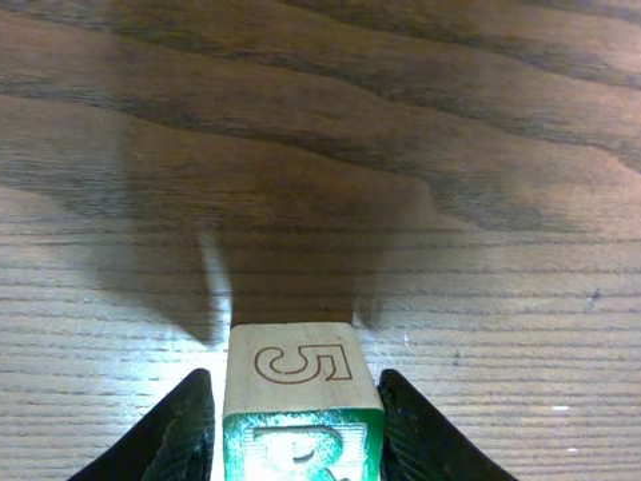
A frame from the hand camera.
<question>What is the Euclidean distance between the small green-lettered wooden cube near (290, 368) and the point at (576, 135)?</question>
<answer>about 8.0 centimeters</answer>
<question>depth from camera for the small green-lettered wooden cube near (290, 368)</question>
<answer>about 8.7 centimeters</answer>
<question>Estimate the true distance between the point at (373, 440) and the point at (411, 326).</question>
<answer>about 3.6 centimeters</answer>
<question>Along the viewing direction, how far away is the point at (576, 135)?</question>
<answer>about 10.0 centimeters</answer>
<question>Compute the norm of the vector from the point at (389, 337) to the point at (613, 84).</question>
<answer>about 7.5 centimeters</answer>
<question>Guess how far the point at (110, 338) is from the lens.</question>
<answer>about 10.0 centimeters</answer>
<question>What's the camera depth reading for the point at (202, 56)?</question>
<answer>about 8.2 centimeters</answer>
<question>Compute the depth of the point at (411, 326) in camera coordinates.</question>
<answer>about 11.1 centimeters</answer>
